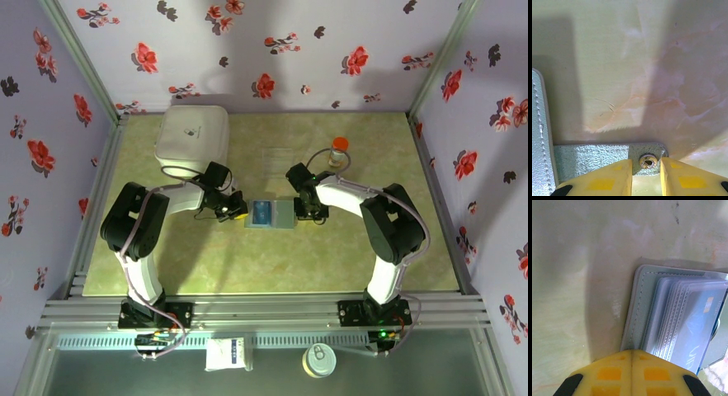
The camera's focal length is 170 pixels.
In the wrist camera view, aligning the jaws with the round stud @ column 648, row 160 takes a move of 0.001 metres right and 0.003 metres up.
